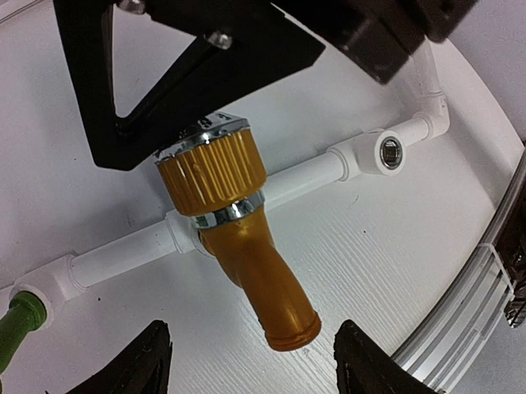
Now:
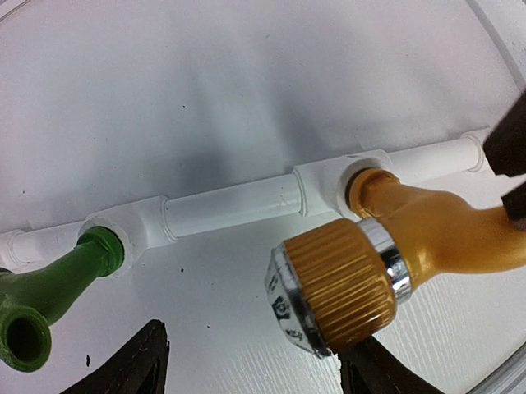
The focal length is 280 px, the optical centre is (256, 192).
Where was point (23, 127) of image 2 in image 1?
out of view
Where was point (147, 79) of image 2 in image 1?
[44, 149]
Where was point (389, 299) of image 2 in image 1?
moved
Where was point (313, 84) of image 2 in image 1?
hidden
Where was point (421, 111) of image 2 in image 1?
[287, 134]
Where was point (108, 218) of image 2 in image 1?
[28, 283]
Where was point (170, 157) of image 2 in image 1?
[71, 218]
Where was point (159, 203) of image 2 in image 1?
[67, 262]
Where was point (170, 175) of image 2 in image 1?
[74, 234]
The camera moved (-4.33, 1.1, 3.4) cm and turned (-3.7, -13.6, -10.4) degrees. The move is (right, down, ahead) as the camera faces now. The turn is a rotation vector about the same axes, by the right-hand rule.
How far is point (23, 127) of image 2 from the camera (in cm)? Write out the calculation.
Match in image 1: out of view, so can't triangulate
Depth: about 22.6 cm
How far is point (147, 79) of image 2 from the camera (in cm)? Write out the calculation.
Match in image 1: (44, 149)
Lens distortion: too large to triangulate
Depth: about 22.5 cm
